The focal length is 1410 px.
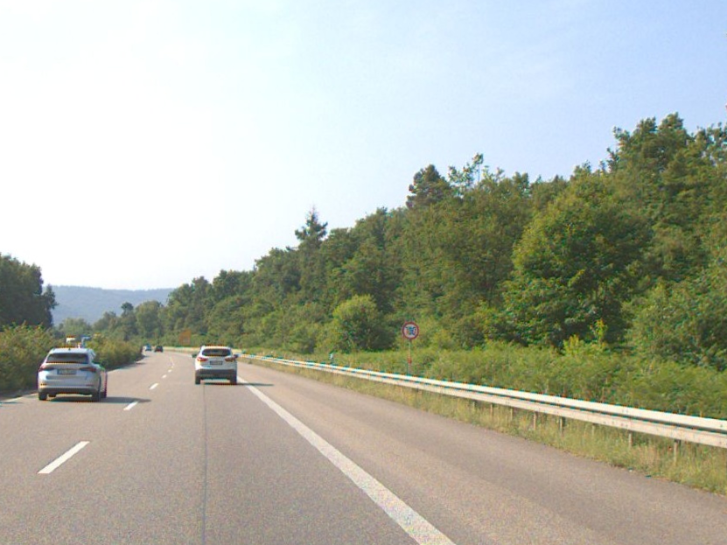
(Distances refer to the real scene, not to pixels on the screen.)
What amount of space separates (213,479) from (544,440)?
935 cm

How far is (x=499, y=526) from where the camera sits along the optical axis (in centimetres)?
1261

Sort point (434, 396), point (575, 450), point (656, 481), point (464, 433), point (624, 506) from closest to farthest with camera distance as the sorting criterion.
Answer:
1. point (624, 506)
2. point (656, 481)
3. point (575, 450)
4. point (464, 433)
5. point (434, 396)

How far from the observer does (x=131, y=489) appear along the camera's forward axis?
50.0 ft

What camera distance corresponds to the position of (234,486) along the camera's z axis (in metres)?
15.6

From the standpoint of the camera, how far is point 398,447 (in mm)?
22787

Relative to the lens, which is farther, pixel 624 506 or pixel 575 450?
pixel 575 450

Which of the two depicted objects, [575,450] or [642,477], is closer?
[642,477]

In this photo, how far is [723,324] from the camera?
209ft

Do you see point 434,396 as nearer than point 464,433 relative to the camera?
No

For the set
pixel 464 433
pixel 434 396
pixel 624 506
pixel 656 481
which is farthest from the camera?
pixel 434 396

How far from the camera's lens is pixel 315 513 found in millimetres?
13262

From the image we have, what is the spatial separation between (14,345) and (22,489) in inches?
1581

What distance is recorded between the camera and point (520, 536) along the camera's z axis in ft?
39.2

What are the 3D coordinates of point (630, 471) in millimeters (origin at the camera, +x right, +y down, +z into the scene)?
(3515, 2510, 18951)

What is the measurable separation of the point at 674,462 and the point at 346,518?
671cm

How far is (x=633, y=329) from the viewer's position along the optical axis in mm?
65884

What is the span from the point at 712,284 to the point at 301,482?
171 ft

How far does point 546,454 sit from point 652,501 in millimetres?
6761

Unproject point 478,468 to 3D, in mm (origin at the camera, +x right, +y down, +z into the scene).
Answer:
(1519, 2478, 18853)

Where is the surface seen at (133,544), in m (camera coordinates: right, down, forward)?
(-1.81, 2.04, 10.95)

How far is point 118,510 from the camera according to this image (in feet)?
43.6

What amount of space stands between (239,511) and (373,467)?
18.0 ft
